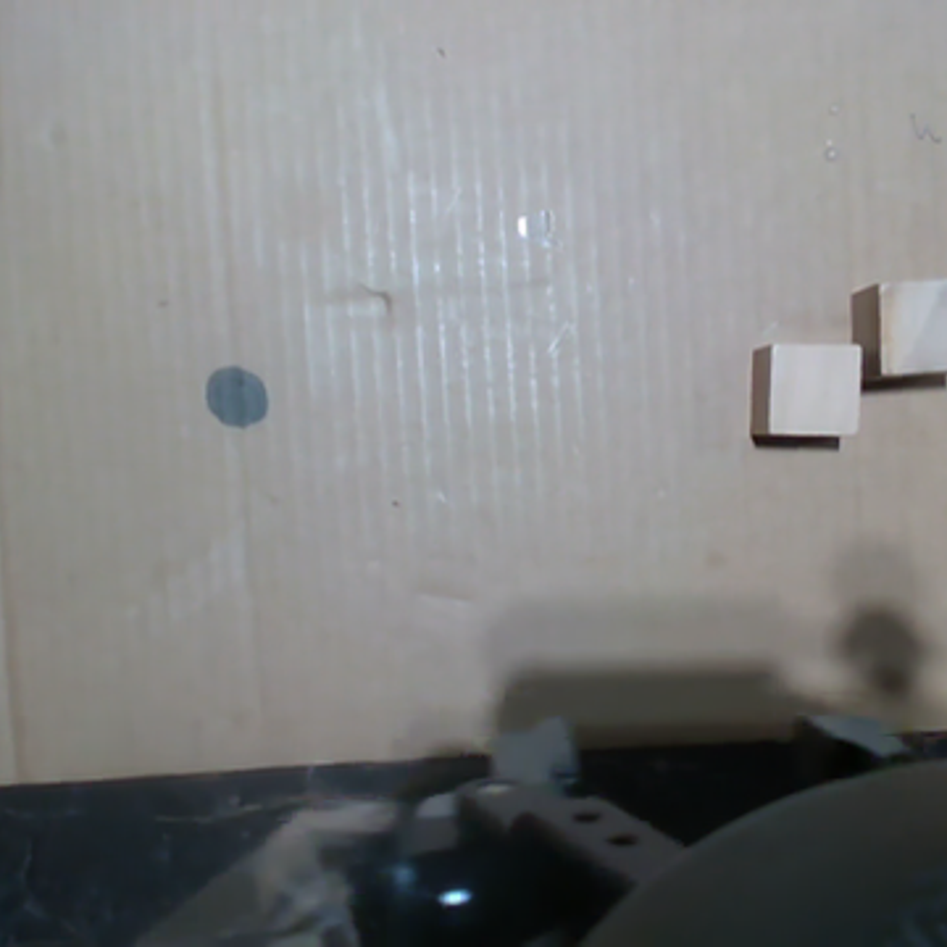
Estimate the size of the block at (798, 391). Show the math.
Actual size ≈ 3.4 cm
Endpoints: (753, 391), (858, 391)
Size in the image = 858 − 753 = 105 px
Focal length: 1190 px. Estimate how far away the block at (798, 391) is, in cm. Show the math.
Distance = focal length × actual size ÷ size in the image = 1190 × 3.4 ÷ 105 = 38.5 cm
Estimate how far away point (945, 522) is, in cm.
42.2
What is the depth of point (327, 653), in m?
0.424
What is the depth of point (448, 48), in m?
0.418
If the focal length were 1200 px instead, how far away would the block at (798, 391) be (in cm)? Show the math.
Distance = focal length × actual size ÷ size in the image = 1200 × 3.4 ÷ 105 = 38.9 cm
